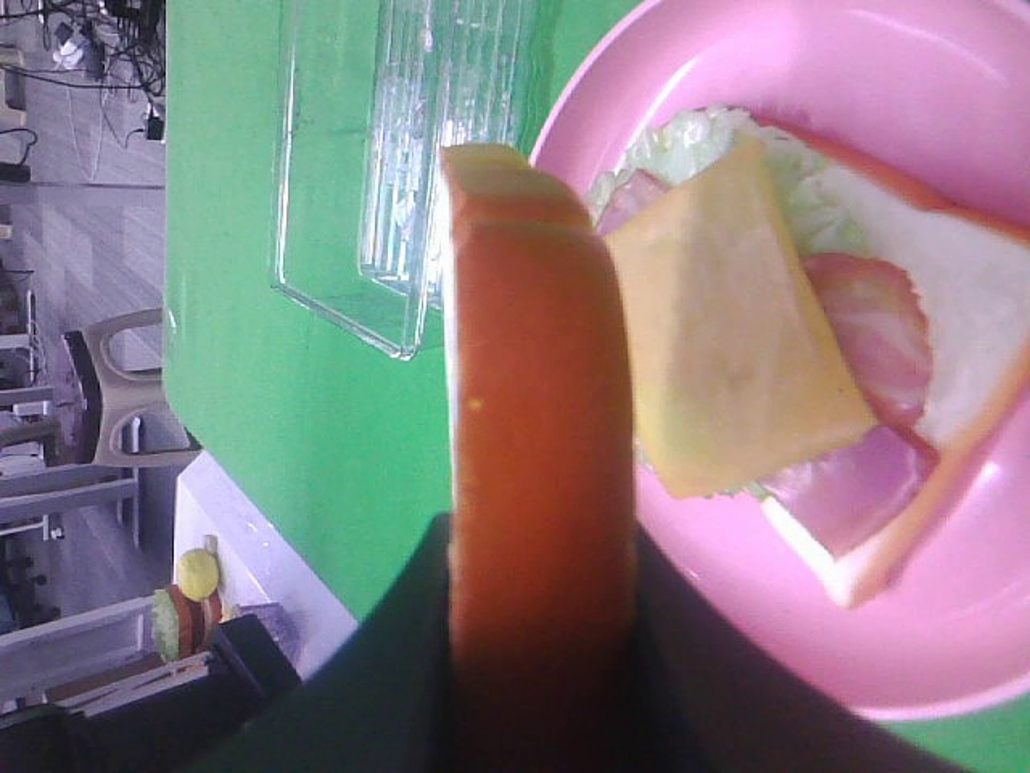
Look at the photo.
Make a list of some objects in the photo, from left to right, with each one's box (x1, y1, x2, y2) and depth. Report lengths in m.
- brown chair: [64, 309, 201, 467]; 2.186 m
- yellow lemon: [177, 549, 220, 601]; 1.324 m
- clear plastic container: [272, 0, 538, 359]; 0.423 m
- pink bowl: [534, 0, 1030, 720]; 0.211 m
- sandwich: [587, 108, 1030, 607]; 0.206 m

